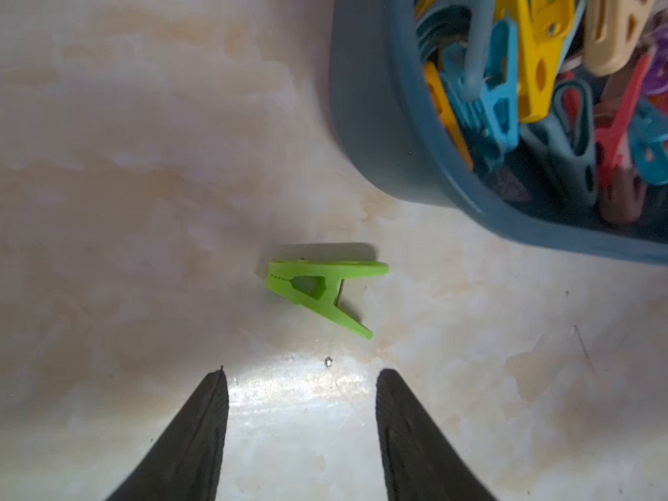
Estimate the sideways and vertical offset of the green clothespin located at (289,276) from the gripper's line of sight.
Left by 0.002 m / up by 0.018 m
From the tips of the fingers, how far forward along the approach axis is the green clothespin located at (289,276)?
0.031 m
